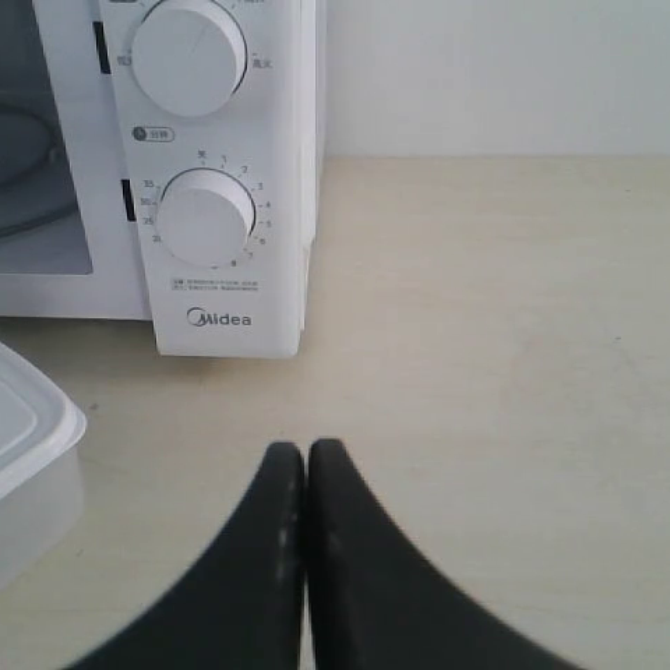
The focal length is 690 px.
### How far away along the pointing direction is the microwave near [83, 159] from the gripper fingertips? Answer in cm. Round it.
Around 26 cm.

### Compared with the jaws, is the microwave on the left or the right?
Left.

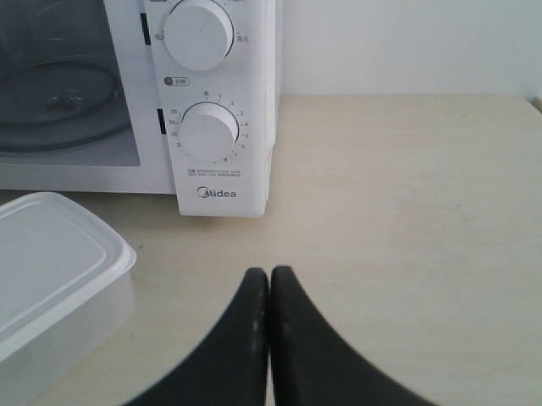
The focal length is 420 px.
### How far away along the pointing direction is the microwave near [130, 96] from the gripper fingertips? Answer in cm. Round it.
Around 26 cm.

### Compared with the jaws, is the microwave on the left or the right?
Left.

